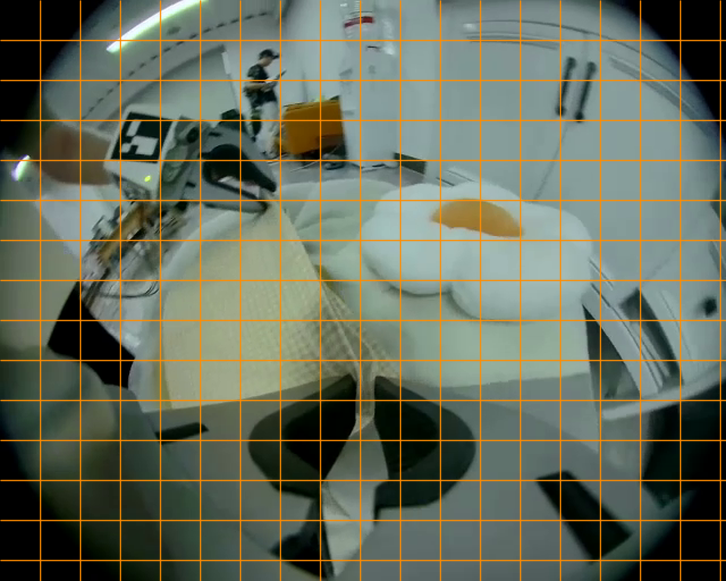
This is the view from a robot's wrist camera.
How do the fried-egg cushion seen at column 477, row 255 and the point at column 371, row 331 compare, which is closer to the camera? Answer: It's the fried-egg cushion seen at column 477, row 255.
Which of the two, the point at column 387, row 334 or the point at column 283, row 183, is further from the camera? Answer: My answer is the point at column 283, row 183.
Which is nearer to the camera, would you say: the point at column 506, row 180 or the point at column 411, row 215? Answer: The point at column 411, row 215 is closest.
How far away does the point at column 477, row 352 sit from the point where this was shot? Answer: Somewhere near 16.4 cm.
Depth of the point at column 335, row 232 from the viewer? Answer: I'd say 33.3 cm.
